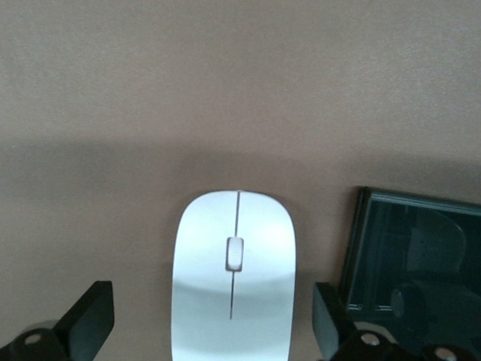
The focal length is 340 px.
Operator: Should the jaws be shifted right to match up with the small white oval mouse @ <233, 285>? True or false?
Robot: true
